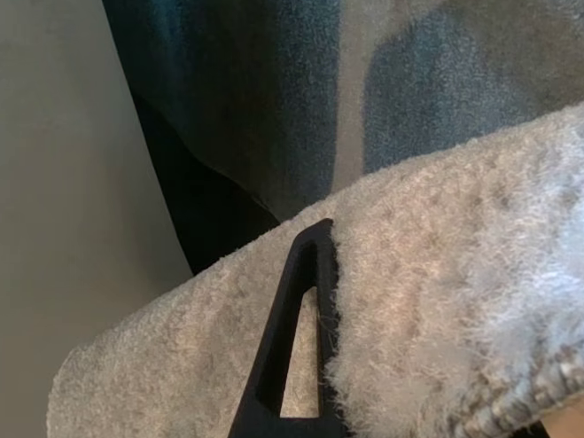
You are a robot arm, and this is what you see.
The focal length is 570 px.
Of the pair the surface at (3, 102) and the surface at (198, 86), the one farther out is the surface at (198, 86).
Of the pair the surface at (309, 10) and the surface at (190, 128), the one farther out is the surface at (190, 128).
Of the pair the surface at (30, 30) and the surface at (362, 20), the one farther out is the surface at (362, 20).
Relative to the camera, the surface at (20, 32) sits at a depth of 21.6 cm.
The surface at (30, 30) lies at a distance from the surface at (190, 128) of about 35.3 cm.
A straight line from the surface at (309, 10) to the surface at (362, 20) would be 4.7 cm long.
